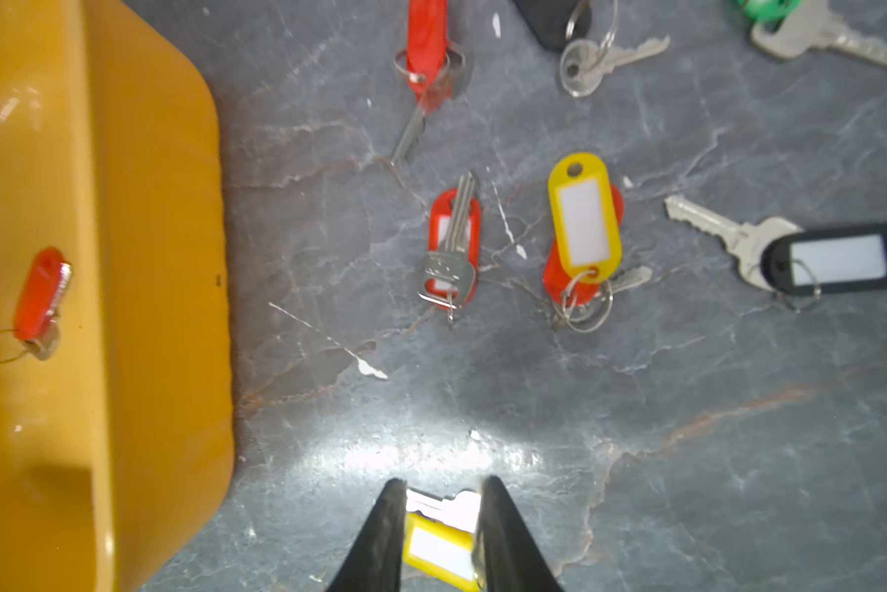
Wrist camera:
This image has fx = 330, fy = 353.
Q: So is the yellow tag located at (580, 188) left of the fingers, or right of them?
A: I'm going with right.
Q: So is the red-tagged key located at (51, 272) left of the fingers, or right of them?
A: I'm going with left.
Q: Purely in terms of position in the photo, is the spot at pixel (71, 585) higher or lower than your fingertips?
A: In the photo, the spot at pixel (71, 585) appears lower than the fingertips.
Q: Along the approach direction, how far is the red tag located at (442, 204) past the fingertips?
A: Estimated 8.3 centimetres.
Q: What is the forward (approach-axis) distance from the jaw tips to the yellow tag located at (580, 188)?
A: 7.2 centimetres or so.
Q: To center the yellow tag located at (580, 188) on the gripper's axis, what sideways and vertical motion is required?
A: Move 5.2 centimetres to the right and 6.4 centimetres up.
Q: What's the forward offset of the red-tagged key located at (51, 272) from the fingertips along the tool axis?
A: 9.9 centimetres.
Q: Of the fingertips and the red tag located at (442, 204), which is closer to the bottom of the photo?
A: The fingertips are nearer the bottom of the photo than the red tag located at (442, 204).
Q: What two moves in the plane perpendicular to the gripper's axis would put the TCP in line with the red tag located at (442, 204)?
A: The in-plane displacement from the gripper axis to the red tag located at (442, 204) amounts to 0.2 centimetres to the left and 5.6 centimetres up.
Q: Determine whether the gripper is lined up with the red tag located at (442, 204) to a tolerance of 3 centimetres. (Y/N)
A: N
